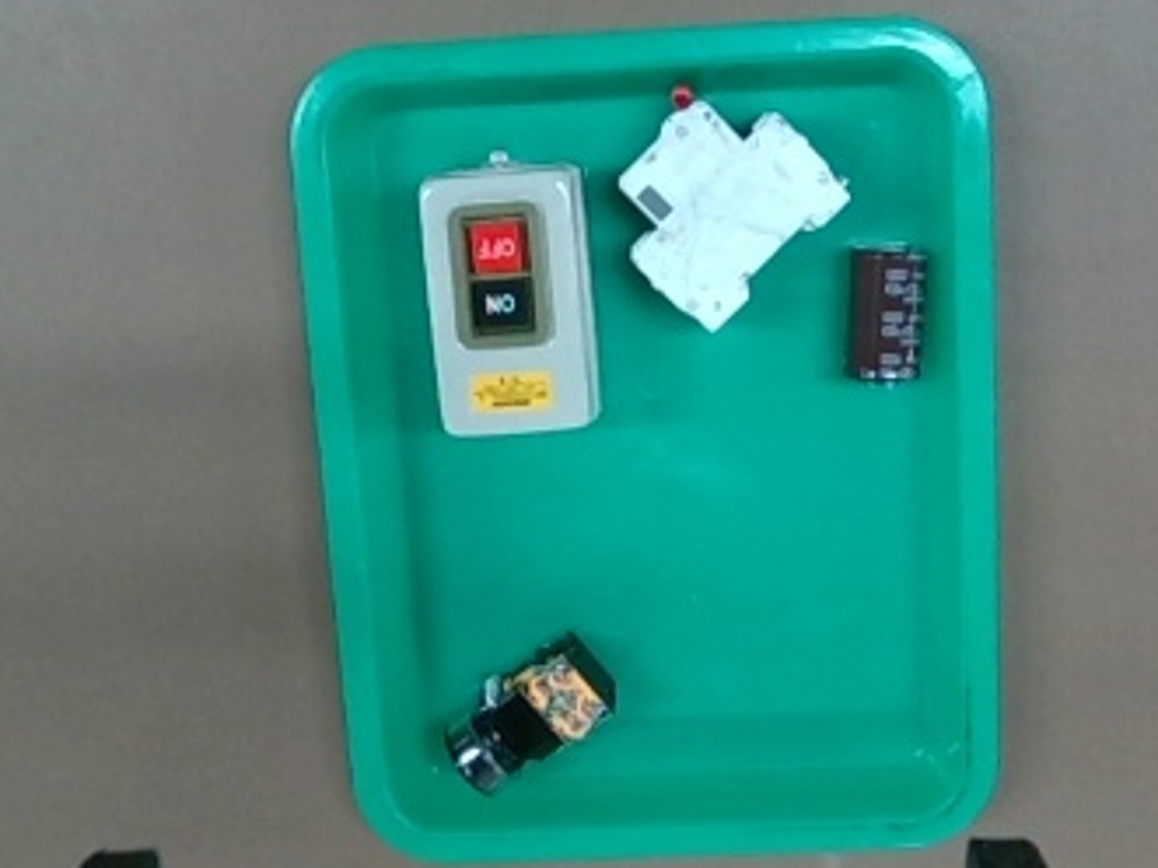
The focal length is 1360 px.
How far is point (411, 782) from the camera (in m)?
0.563
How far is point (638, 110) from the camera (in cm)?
52.9
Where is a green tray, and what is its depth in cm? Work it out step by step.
Position in the image: (767, 533)
Opposite edges: (635, 34), (678, 852)
Span in pixels = sqrt((678 - 635)**2 + (852 - 34)**2) = 819 px
True span ~ 33.1 cm
Distance from the camera = focal length * true span / span in pixels = 1360 * 33.1 / 819 = 55.0 cm
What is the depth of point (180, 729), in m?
0.585
